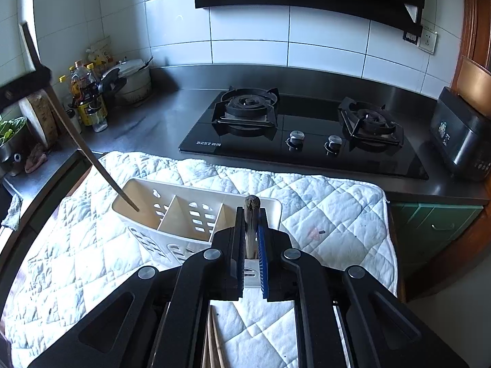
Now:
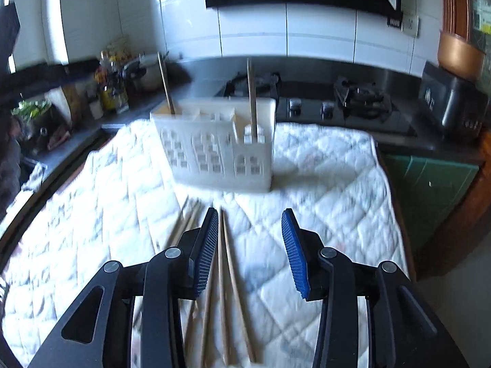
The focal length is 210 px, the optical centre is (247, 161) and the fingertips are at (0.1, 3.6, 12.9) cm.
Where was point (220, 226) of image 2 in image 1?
[210, 326]
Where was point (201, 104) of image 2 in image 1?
[179, 191]
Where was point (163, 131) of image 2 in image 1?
[132, 228]
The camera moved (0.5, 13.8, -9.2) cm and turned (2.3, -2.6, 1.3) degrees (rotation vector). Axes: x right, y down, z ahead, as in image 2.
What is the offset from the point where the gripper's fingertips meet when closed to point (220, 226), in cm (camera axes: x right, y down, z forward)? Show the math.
In image 1: (210, 326)
Lens distortion: too large to triangulate
Depth ≈ 29.8 cm
Right of the camera ≈ -4.0 cm
Down from the camera ≈ 9.5 cm
Offset = (right, down, depth) - fingertips = (-4.0, 9.5, 29.8) - (0.1, 3.6, 12.9) = (-4.1, 5.9, 16.9) cm
Between the fingers? no
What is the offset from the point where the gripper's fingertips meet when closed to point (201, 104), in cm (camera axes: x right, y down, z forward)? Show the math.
In image 1: (179, 191)
Lens distortion: small
Corrected for the turn = (179, 191) rotated by (-2.3, 2.6, -1.3) degrees = (190, 201)
Shift in y = 201 - 104 = 97 px
Pixels from centre = 201 - 161 = 40 px
Depth = (focal length × move down - pixels from centre × move ahead) / shift = (210 × 13.8 - 40 × (-9.2)) / 97 = (2898 - (-368)) / 97 = 3266 / 97 = 33.7 cm
Right of the camera ≈ -7.8 cm
Down from the camera ≈ -9.5 cm
Offset = (right, down, depth) - fingertips = (-7.8, -9.5, 33.7) - (0.1, 3.6, 12.9) = (-7.9, -13.1, 20.8) cm
Between the fingers? no
